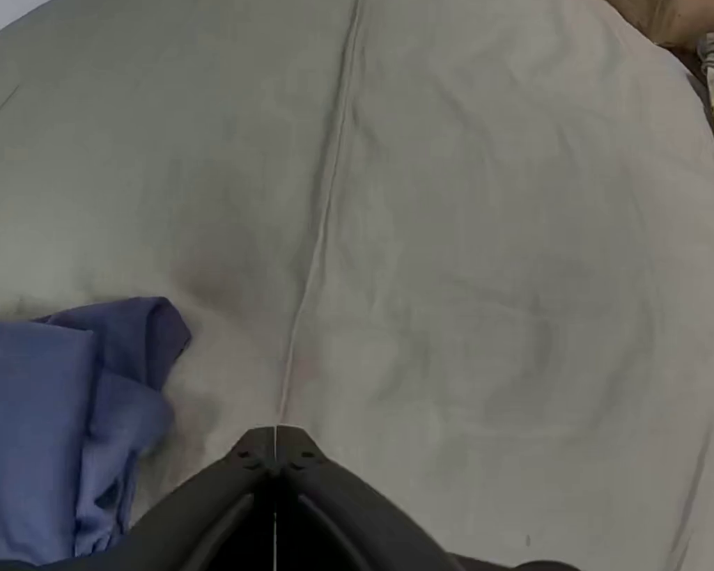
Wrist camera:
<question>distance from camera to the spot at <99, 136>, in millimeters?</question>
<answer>The camera is separated from the spot at <99, 136> by 291 millimeters.</answer>
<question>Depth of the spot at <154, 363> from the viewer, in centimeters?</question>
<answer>The camera sees the spot at <154, 363> at a depth of 19.2 centimeters.</answer>
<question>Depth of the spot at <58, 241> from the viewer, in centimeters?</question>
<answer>The camera is separated from the spot at <58, 241> by 24.0 centimeters.</answer>
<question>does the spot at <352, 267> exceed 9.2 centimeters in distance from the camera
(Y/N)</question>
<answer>Y</answer>
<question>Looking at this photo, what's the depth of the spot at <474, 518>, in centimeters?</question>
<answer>The spot at <474, 518> is at a depth of 16.5 centimeters.</answer>
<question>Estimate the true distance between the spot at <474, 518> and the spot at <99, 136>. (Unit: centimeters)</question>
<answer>The vector from the spot at <474, 518> to the spot at <99, 136> has a length of 40.1 centimeters.</answer>
